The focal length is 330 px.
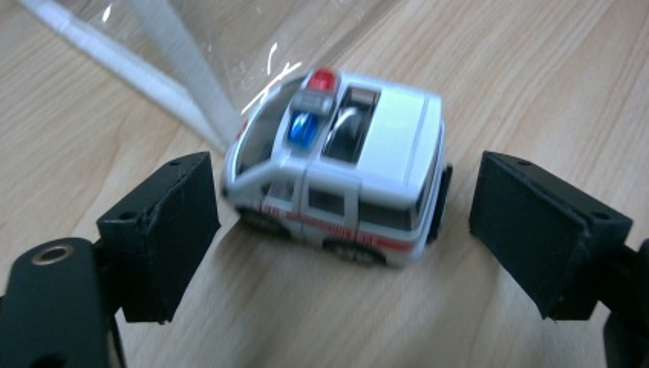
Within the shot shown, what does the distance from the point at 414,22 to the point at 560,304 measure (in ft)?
0.392

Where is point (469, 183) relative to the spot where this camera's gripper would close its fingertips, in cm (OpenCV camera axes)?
(4.2, 0.4, 0.1)

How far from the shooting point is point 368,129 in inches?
3.00

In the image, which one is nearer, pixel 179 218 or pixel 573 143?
pixel 179 218

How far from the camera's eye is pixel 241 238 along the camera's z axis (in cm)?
10.5

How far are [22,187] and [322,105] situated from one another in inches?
4.67

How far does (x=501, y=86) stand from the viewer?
12.4 centimetres

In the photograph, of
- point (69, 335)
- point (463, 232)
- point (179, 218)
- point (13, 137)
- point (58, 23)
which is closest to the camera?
point (69, 335)

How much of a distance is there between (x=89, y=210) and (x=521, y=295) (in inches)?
5.47

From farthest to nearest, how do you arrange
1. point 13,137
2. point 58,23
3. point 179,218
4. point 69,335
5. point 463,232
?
point 58,23, point 13,137, point 463,232, point 179,218, point 69,335

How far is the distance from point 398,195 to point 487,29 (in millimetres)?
107

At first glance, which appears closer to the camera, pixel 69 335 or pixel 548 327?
pixel 69 335

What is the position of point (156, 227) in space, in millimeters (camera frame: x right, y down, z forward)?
(-34, 9, 67)

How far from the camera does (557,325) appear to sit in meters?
0.089

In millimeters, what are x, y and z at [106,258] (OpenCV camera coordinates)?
(-43, 14, 64)

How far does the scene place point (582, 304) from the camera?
6.7 centimetres

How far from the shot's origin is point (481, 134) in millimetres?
116

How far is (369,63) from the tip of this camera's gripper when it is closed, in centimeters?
5.2

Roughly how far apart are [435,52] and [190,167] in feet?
0.344

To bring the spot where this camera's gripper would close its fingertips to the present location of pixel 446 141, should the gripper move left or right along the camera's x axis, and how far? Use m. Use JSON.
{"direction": "right", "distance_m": 0.038}

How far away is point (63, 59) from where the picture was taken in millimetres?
146

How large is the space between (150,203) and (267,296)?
45 millimetres

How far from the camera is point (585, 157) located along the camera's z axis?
0.110 metres

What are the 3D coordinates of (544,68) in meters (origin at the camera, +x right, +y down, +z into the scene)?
(0.084, -0.044, 0.126)

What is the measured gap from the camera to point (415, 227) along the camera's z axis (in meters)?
0.078

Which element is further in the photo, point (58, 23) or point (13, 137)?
point (58, 23)

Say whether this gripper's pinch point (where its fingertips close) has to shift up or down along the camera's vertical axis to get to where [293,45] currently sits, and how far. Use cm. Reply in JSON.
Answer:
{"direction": "up", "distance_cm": 5.4}
